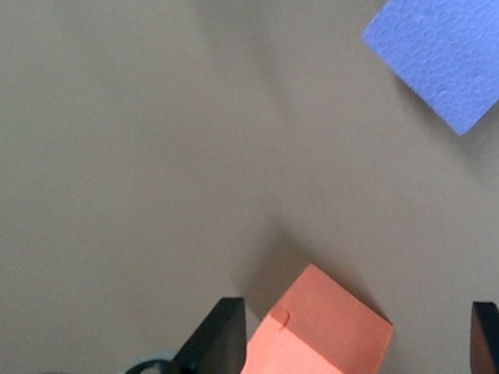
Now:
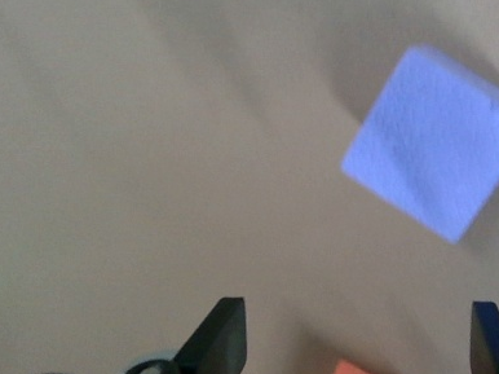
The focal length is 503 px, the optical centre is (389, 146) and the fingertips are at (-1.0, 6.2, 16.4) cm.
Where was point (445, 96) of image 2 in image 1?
out of view
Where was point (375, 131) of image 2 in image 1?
[402, 6]
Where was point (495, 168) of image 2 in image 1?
out of view
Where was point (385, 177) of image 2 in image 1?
[404, 57]
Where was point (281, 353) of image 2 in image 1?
[250, 248]
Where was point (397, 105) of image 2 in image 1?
out of view
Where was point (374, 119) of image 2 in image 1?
out of view
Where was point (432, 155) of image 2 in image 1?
[458, 39]
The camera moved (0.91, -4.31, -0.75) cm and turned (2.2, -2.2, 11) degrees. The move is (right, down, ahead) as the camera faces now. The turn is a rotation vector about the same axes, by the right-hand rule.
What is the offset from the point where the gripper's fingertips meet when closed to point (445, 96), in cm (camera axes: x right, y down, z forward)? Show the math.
Match in image 1: out of view, so can't triangulate
Depth ≈ 19.7 cm
Right of the camera = (x - centre x) × depth / focal length = (445 - 389) × 19.7 / 503 = 2.2 cm
Down from the camera = (y - centre y) × depth / focal length = (96 - 146) × 19.7 / 503 = -2.0 cm
From the fingertips = (right, down, depth) - fingertips = (2.2, -2.0, 19.7) - (-1.0, 6.2, 16.4) = (3.2, -8.2, 3.3) cm
Would the fingertips close on that exact spot? no
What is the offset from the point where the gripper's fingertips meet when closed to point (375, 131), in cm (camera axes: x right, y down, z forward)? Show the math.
Match in image 1: (402, 6)
Lens distortion: small
Corrected for the turn = (402, 6) rotated by (-2.2, 2.2, -11) degrees = (396, 25)
Disparity in y = 25 - 131 = -106 px
Pixels from centre = 25 - 146 = -121 px
Depth = (focal length × move down - pixels from centre × move ahead) / disparity = (503 × (-4.31) - (-121) × (-0.75)) / (-106) = (-2167.93 - 90.75) / (-106) = -2258.68 / (-106) = 21.3 cm
Right of the camera = (x - centre x) × depth / focal length = (375 - 389) × 21.3 / 503 = -0.6 cm
Down from the camera = (y - centre y) × depth / focal length = (131 - 146) × 21.3 / 503 = -0.6 cm
From the fingertips = (right, down, depth) - fingertips = (-0.6, -0.6, 21.3) - (-1.0, 6.2, 16.4) = (0.4, -6.8, 4.9) cm
Would the fingertips close on that exact spot? no
